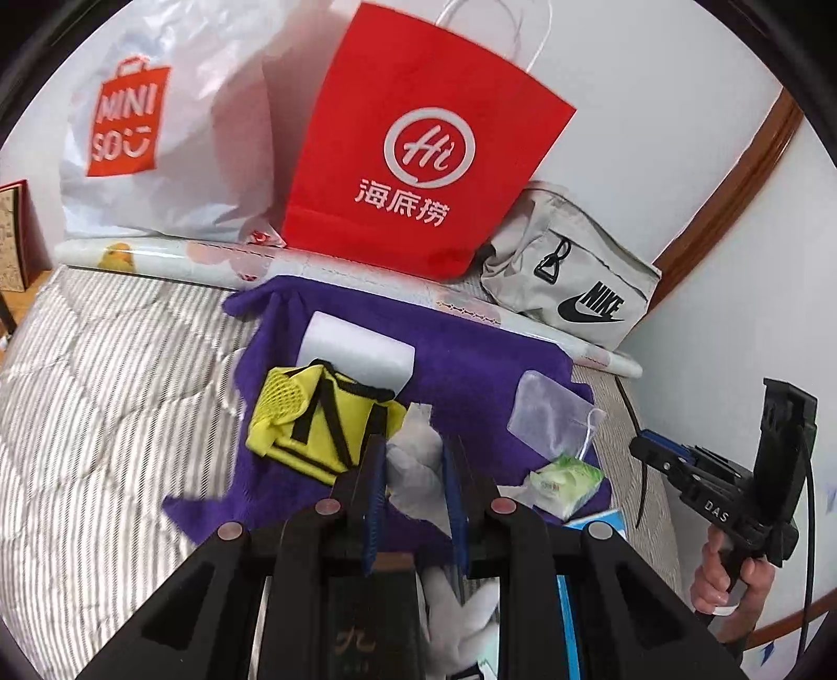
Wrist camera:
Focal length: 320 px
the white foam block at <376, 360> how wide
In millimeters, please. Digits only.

36

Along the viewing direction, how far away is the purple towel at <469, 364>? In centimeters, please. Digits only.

33.4

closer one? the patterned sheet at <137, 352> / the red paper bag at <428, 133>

patterned sheet

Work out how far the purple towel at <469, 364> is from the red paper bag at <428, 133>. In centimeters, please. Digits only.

23.5

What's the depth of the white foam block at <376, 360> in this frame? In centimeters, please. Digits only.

22.3

